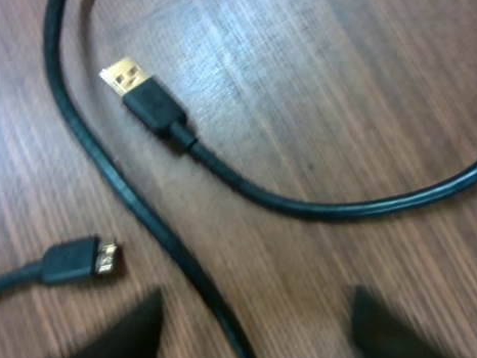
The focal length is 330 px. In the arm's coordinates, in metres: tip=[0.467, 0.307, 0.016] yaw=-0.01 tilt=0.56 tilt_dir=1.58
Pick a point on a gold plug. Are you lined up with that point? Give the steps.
Gold plug: pixel (128, 75)
Going straight down, the gripper lands at: (263, 285)
Error right in the picture ≈ -0.052 m
Error up in the picture ≈ 0.077 m
Picture right, in the arm's axes = (cos(yaw), sin(yaw)) = (cos(-0.01), sin(-0.01)) = (1.000, -0.010)
Picture up, in the arm's axes = (-sin(yaw), cos(yaw)) = (0.010, 1.000)
Move = error right × picture right + error up × picture up = -0.052 × (1.000, -0.010) + 0.077 × (0.010, 1.000) = (-0.051, 0.078) m
Target = tip + move = (0.467, 0.307) + (-0.051, 0.078) = (0.416, 0.385) m
Distance to move = √((-0.051)² + 0.078²) = 0.093 m
Lined up (within 0.02 m)? 0.093 ≥ 0.02, so no
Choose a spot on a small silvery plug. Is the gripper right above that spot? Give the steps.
Small silvery plug: pixel (92, 259)
Going straight down, the gripper lands at: (263, 285)
Error right in the picture ≈ -0.060 m
Error up in the picture ≈ 0.009 m
Picture right, in the arm's axes = (cos(yaw), sin(yaw)) = (cos(-0.01), sin(-0.01)) = (1.000, -0.010)
Picture up, in the arm's axes = (-sin(yaw), cos(yaw)) = (0.010, 1.000)
Move = error right × picture right + error up × picture up = -0.060 × (1.000, -0.010) + 0.009 × (0.010, 1.000) = (-0.060, 0.010) m
Target = tip + move = (0.467, 0.307) + (-0.060, 0.010) = (0.407, 0.317) m
Distance to move = √((-0.060)² + 0.010²) = 0.061 m
Lined up (within 0.02 m)? 0.061 ≥ 0.02, so no
